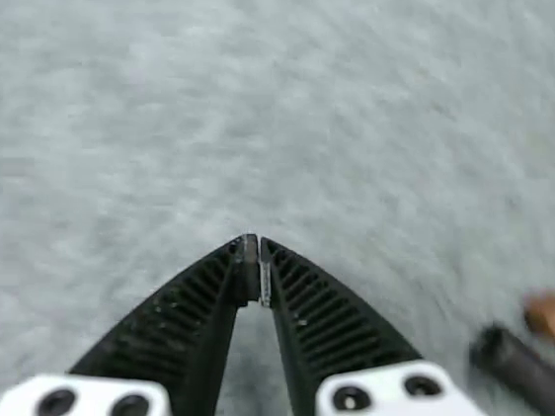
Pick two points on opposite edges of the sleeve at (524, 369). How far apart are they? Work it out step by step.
Real size ~ 1.6 cm
Edge pixels: (510, 390), (536, 353)
Size in pixels = sqrt((536 - 510)**2 + (390 - 353)**2) = 45 px
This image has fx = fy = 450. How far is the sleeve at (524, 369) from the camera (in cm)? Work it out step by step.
Distance = focal length * real size / size in pixels = 450 * 1.6 / 45 = 16.0 cm
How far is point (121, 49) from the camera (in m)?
0.167
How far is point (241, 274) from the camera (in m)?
0.119
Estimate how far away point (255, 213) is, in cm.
15.8
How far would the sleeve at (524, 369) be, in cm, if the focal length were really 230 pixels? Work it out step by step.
Distance = focal length * real size / size in pixels = 230 * 1.6 / 45 = 8.2 cm
